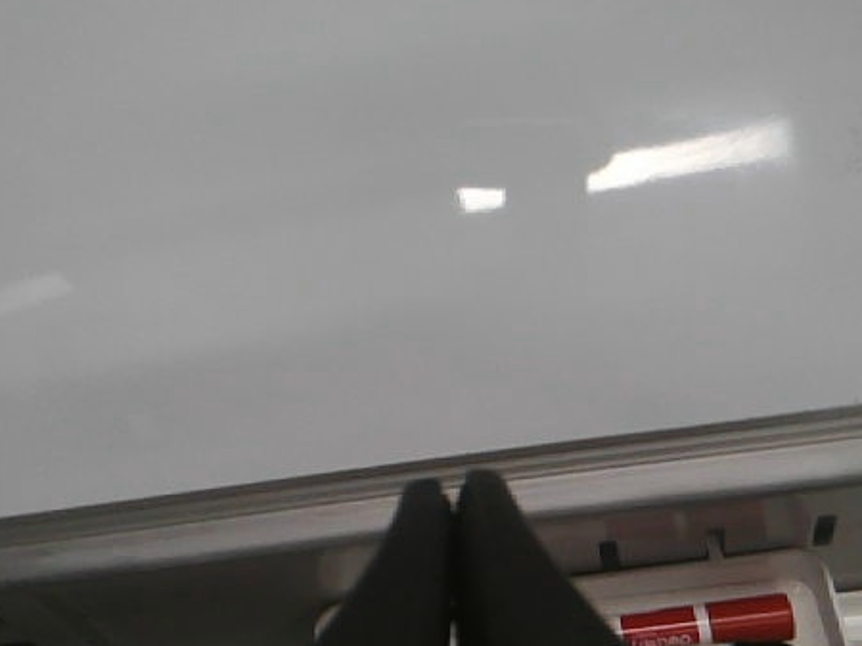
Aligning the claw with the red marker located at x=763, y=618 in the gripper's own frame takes 5 in right and 7 in down.
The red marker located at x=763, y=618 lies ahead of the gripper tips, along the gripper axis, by 8 in.
